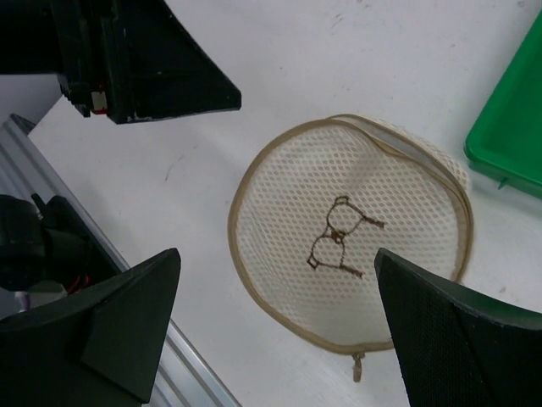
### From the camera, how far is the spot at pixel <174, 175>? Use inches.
It's roughly 17.4 inches from the lens.

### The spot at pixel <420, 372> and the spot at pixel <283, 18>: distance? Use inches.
Around 18.5 inches.

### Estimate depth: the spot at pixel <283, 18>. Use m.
It's roughly 0.452 metres from the lens.

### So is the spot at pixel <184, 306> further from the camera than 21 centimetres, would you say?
Yes.

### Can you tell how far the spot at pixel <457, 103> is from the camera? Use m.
Approximately 0.362 metres.

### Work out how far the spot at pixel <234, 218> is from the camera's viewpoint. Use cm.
About 25.1 centimetres.

